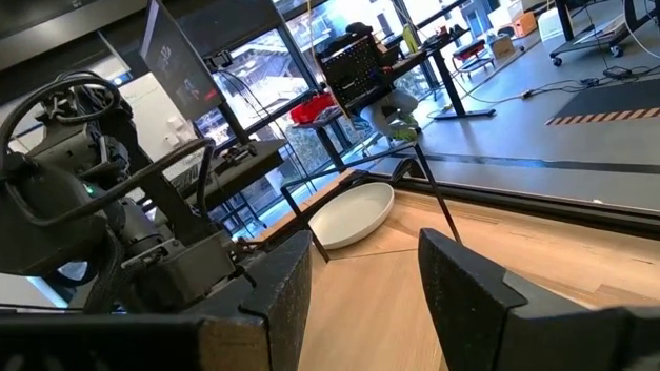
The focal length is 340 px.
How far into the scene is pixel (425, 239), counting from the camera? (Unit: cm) That's 10 cm.
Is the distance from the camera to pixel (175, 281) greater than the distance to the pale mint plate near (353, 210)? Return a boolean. false
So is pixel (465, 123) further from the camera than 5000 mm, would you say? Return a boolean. false
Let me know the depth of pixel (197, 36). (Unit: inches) Estimated at 128 in.
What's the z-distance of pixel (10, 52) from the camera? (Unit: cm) Estimated at 263 cm.
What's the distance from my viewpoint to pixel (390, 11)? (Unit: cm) That's 395 cm.
